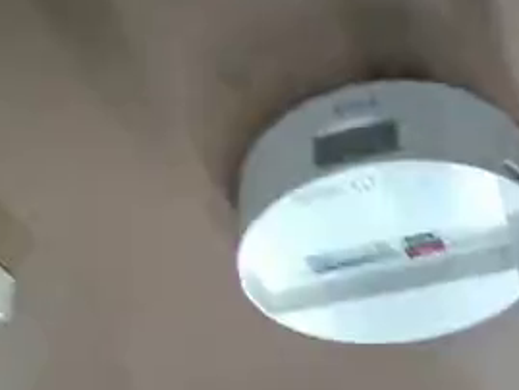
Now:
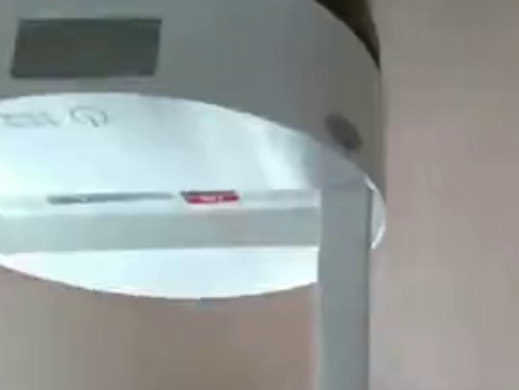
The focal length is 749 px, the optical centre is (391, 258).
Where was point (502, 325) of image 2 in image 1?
out of view
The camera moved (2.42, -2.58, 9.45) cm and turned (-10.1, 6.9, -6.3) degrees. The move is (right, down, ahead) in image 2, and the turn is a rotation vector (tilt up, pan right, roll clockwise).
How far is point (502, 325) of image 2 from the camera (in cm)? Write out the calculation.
Same point in image 1: out of view, so can't triangulate
Depth: about 41.0 cm
